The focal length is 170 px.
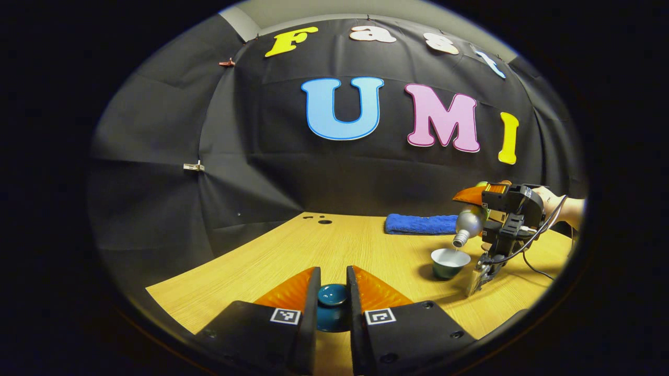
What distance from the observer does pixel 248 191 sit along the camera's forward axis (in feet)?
2.273

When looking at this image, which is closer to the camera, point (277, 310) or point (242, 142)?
point (277, 310)

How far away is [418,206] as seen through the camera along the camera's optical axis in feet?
2.214

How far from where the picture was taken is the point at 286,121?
0.649 m

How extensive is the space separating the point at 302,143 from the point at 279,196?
304 mm

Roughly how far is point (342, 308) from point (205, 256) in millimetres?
743

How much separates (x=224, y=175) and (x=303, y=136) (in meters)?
0.394

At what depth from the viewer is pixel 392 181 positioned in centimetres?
66.7

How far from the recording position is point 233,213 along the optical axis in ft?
2.118

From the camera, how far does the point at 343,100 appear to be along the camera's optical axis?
58.5cm

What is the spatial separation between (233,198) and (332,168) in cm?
46.2

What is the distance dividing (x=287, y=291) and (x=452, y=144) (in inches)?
30.62

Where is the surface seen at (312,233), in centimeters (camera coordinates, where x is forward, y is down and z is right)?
(53.2, 15.6, -7.1)

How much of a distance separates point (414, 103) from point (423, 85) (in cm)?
12.7

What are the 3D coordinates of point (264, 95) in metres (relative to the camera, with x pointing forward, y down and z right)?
(0.617, -0.513, -0.325)

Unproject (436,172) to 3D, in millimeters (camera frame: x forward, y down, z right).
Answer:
(615, -96, 438)

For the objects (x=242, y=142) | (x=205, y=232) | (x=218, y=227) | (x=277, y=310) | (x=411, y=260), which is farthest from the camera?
(x=242, y=142)

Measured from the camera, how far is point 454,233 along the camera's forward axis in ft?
1.482

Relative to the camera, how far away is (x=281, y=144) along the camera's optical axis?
0.688 metres

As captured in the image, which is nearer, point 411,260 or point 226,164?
point 411,260

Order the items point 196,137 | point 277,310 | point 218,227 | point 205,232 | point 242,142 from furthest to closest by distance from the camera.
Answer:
point 242,142 > point 218,227 > point 205,232 > point 196,137 > point 277,310

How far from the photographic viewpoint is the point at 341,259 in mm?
349
